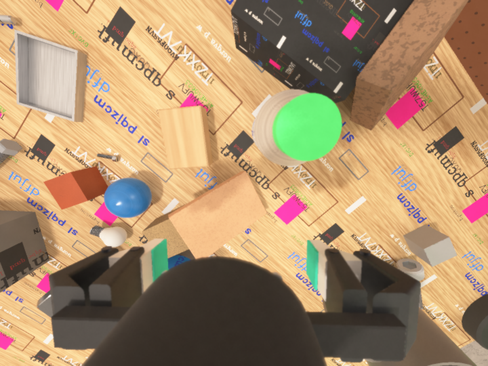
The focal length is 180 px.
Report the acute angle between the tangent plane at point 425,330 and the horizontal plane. 90°.
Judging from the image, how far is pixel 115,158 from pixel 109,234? 88 millimeters.
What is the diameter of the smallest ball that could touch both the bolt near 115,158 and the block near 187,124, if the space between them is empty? 63 millimeters.
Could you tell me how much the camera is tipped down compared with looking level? 74°.
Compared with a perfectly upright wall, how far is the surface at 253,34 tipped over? 0°.
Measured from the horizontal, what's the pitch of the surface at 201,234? 29°.
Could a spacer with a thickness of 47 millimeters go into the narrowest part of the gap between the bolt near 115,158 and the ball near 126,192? No.
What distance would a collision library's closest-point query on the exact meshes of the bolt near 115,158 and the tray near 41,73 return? 35 millimeters.
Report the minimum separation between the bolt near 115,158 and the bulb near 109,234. 79 millimeters.
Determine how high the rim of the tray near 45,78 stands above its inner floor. 8 millimeters.
